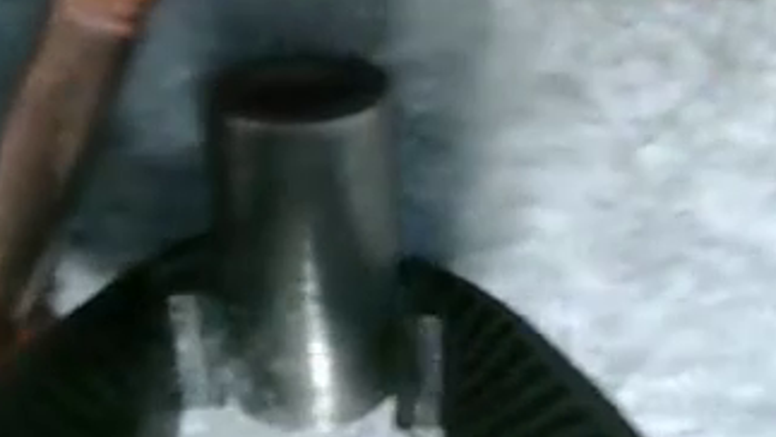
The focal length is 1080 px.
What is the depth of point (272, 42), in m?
0.110
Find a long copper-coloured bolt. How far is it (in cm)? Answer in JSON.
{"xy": [82, 42], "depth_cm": 10.2}
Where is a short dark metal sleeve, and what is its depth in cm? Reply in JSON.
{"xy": [306, 195], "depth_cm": 9.7}
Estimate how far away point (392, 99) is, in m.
0.101
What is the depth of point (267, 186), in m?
0.097
